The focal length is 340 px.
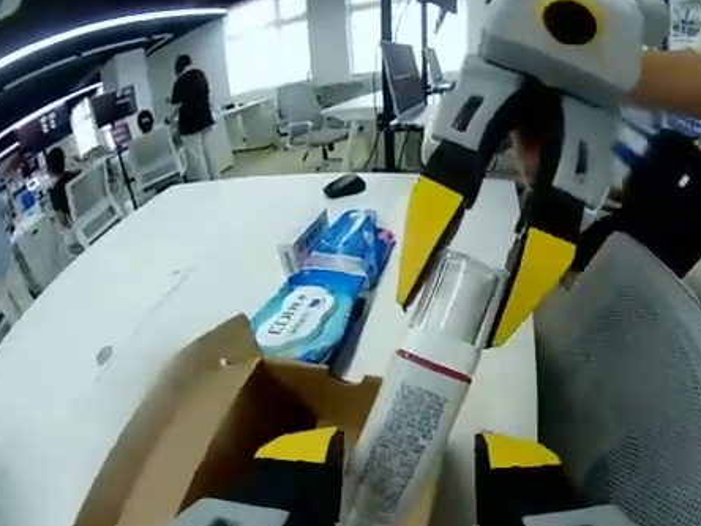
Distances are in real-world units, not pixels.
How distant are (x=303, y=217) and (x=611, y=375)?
60.4 centimetres

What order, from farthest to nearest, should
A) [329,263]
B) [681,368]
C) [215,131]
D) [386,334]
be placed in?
1. [215,131]
2. [329,263]
3. [386,334]
4. [681,368]

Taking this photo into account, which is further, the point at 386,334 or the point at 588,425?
the point at 386,334

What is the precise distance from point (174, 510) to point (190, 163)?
11.656 ft

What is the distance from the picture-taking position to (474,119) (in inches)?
5.00

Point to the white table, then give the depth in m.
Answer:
[142, 294], 0.544 m

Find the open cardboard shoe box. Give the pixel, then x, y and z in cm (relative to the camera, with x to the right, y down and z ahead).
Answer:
(190, 444), at (-13.8, 14.2, 22.0)

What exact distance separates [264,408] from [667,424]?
32.4 centimetres

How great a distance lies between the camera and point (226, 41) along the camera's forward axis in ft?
13.426

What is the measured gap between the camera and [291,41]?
3.935 m

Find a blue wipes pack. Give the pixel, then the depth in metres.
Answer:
(324, 294), 0.404 metres

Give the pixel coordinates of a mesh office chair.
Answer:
[663,420]

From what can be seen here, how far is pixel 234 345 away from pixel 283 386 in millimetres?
60

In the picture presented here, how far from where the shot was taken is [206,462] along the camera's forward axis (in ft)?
0.622

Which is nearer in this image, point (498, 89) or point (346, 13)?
point (498, 89)

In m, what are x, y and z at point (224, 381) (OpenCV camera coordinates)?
(-0.118, 0.105, 0.276)

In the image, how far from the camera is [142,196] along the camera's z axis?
2.754m

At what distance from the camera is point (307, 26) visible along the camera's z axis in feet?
12.367

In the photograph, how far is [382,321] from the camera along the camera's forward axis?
15.84 inches

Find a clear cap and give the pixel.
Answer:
[461,294]

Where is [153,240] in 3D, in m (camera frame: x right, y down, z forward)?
(-0.502, -0.060, 0.737)

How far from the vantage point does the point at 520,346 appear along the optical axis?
330mm
